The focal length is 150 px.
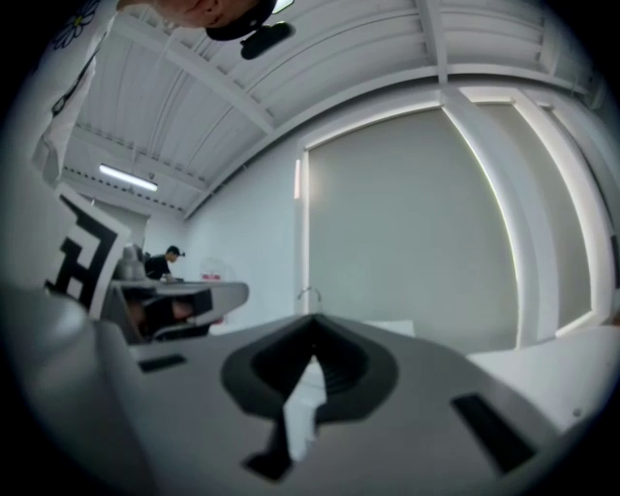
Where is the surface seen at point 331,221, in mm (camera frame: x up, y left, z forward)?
(207, -153, 1177)

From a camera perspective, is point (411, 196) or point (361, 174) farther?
point (361, 174)

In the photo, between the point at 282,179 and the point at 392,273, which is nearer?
the point at 392,273

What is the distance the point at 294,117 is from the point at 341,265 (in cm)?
156.2

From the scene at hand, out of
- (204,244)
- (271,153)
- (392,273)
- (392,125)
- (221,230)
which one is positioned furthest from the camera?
(204,244)

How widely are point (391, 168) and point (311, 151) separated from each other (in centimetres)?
92.1

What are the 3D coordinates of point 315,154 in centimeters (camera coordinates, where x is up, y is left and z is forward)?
(100.1, -2.4, 143.2)

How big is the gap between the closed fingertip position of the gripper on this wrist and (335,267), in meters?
1.000

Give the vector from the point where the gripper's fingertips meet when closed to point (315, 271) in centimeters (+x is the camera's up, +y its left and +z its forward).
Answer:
(-15.0, -2.5, 106.5)

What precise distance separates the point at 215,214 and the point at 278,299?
202.1 centimetres

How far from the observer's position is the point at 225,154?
1826mm

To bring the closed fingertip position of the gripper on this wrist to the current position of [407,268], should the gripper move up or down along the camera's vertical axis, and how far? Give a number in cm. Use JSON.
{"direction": "down", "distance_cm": 8.6}

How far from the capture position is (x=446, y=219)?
730 mm

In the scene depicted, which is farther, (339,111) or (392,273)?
(339,111)

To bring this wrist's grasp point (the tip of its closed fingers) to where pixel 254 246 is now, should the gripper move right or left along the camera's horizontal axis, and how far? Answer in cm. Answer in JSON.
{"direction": "left", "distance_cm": 57.9}

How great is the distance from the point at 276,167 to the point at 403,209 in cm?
133.8

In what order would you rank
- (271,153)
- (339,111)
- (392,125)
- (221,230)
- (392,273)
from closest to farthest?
(392,273), (392,125), (339,111), (271,153), (221,230)

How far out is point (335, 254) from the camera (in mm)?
1105

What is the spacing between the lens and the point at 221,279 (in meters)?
1.528

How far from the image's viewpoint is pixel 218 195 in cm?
235.2

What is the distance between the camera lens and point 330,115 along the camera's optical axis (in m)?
1.215

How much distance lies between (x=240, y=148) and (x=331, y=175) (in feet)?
5.034

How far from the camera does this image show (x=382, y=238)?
0.940 metres

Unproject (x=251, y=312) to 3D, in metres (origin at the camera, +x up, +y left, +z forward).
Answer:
(-0.622, 0.583, 1.255)

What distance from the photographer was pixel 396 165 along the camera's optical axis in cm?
95.8

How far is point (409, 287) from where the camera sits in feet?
2.601

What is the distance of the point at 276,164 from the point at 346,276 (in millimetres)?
1397
